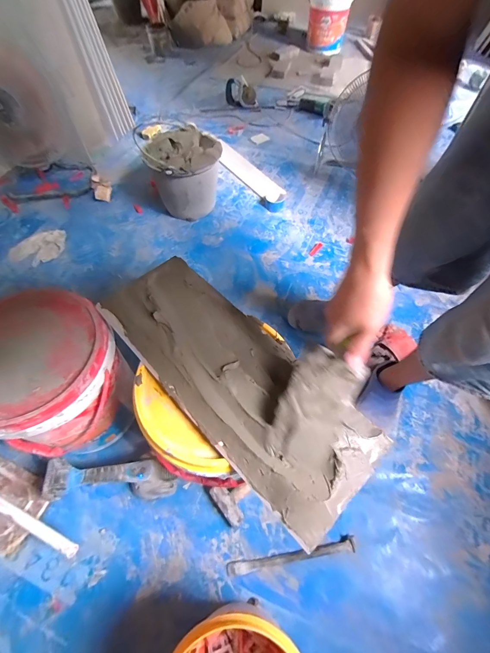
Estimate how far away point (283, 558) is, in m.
0.699
